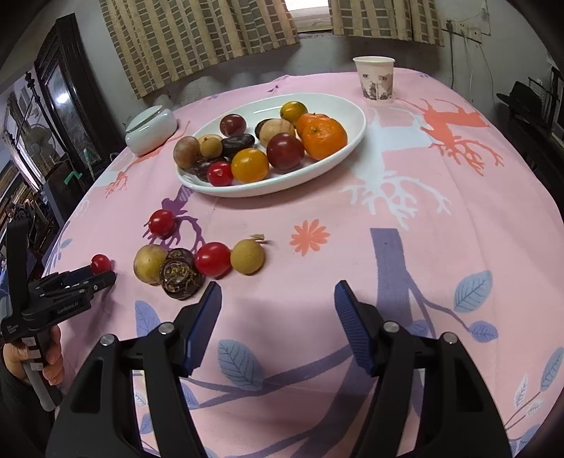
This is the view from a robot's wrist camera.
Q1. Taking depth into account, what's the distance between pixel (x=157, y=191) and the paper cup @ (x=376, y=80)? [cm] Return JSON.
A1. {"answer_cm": 38.9}

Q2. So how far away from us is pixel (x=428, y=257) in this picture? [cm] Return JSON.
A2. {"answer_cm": 13.4}

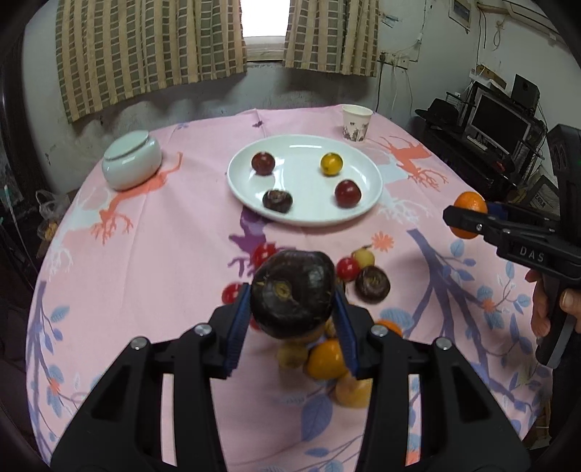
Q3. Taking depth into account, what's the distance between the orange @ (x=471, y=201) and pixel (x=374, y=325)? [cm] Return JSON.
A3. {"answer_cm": 15.9}

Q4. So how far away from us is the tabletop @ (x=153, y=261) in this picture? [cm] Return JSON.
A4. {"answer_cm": 25.2}

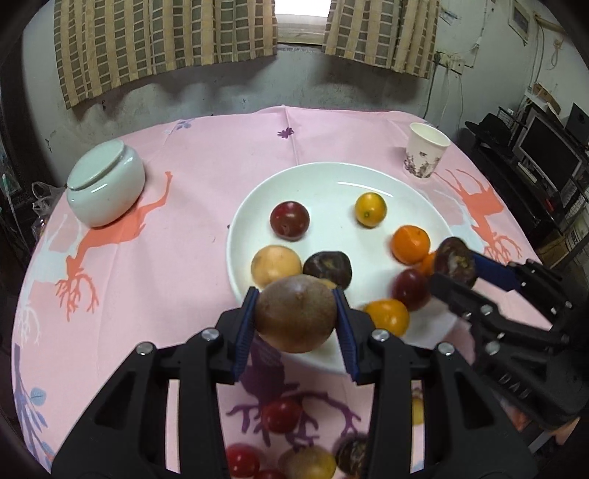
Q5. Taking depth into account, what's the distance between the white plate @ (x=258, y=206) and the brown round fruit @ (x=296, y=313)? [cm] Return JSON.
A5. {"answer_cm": 17.1}

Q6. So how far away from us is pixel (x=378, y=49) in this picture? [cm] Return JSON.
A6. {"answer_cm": 53.5}

